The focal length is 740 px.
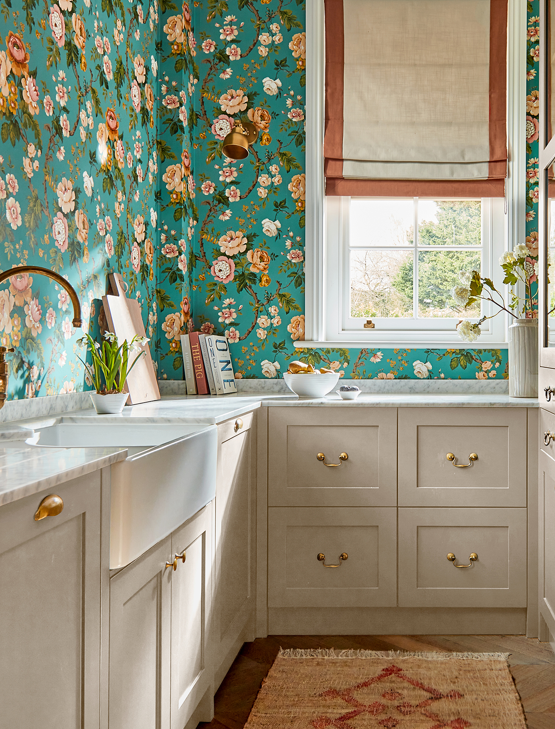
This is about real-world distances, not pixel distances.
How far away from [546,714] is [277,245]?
2014 millimetres

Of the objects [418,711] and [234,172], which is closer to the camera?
[418,711]

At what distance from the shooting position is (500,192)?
3.15 m

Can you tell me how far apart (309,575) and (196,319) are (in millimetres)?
1212

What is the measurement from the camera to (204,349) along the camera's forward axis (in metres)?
3.02

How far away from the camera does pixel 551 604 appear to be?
7.64 ft

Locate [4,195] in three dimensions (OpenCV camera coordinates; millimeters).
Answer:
(-661, -409, 1777)

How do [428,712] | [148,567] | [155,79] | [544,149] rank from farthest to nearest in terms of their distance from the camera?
1. [155,79]
2. [544,149]
3. [428,712]
4. [148,567]

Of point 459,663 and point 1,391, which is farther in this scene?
point 459,663

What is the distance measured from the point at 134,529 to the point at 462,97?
2537 millimetres

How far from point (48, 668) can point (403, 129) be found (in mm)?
2691

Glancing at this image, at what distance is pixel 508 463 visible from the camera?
2.62 m

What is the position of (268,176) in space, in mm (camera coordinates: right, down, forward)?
(-41, -813, 3185)

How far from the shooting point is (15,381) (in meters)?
1.86

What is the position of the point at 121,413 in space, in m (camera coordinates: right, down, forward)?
(-0.45, 0.14, 2.11)

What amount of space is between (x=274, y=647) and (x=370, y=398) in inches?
37.0

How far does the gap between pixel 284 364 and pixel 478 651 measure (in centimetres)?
136

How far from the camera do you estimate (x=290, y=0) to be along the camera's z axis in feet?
10.4

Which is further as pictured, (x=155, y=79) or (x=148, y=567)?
(x=155, y=79)

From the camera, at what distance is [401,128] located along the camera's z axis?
3148mm

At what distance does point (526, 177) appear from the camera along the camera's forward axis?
3.14 m

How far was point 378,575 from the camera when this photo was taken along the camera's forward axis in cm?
263

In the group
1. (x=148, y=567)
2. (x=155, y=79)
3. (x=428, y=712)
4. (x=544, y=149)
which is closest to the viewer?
(x=148, y=567)
